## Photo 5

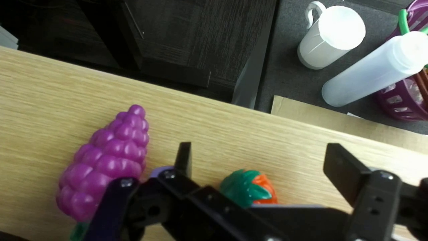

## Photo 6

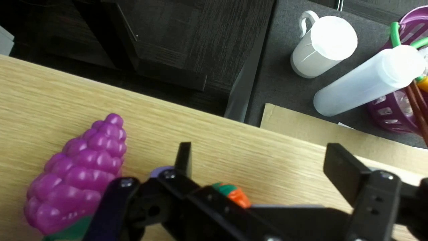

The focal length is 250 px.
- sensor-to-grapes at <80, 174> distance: 0.14 metres.
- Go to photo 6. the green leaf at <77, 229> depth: 0.13 metres.
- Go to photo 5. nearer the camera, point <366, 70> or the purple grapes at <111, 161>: The purple grapes at <111, 161>.
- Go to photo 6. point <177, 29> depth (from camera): 1.08 metres.
